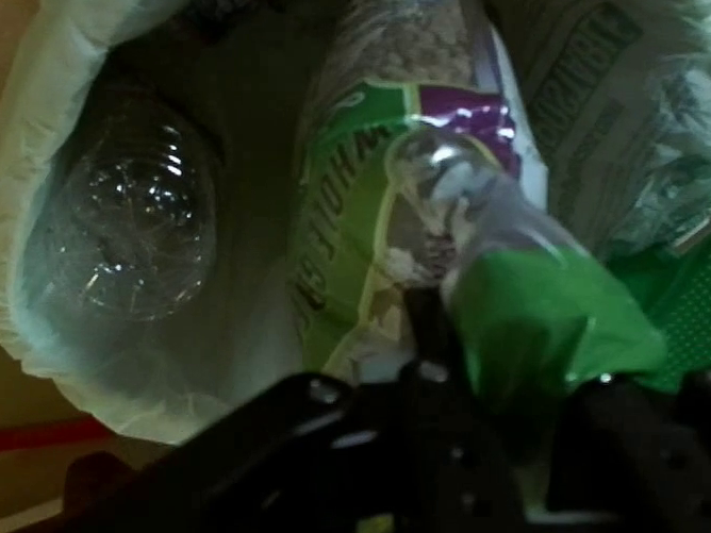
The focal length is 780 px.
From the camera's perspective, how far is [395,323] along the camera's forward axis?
152 millimetres

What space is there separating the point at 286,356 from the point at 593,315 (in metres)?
0.21

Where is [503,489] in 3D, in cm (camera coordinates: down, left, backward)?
(2.6, -1.7, -9.4)

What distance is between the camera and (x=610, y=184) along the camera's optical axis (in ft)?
0.90

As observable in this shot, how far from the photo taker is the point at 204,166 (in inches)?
11.78

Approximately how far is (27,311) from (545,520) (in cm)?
23.7

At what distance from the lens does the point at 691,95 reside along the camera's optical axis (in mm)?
250

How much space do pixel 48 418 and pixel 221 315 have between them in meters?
0.35

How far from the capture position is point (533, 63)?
28.4 centimetres

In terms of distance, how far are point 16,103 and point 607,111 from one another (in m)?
0.19

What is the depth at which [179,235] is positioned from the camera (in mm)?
285

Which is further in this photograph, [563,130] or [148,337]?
[148,337]

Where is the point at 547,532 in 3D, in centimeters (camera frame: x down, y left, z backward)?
(3.2, -2.3, -9.5)

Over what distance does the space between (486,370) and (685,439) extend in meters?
0.04

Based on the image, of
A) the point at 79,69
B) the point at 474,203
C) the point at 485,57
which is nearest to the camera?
the point at 474,203

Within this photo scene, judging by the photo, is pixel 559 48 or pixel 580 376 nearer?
pixel 580 376

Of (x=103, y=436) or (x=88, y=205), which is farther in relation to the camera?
(x=103, y=436)

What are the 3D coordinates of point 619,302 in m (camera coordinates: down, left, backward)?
(0.006, -0.043, -0.131)

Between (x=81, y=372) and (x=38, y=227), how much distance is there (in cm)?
6.3

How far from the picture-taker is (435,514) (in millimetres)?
89

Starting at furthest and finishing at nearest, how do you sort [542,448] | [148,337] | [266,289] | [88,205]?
[266,289] > [148,337] > [88,205] > [542,448]

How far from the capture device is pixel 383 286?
0.15 m

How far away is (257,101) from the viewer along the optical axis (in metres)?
0.40
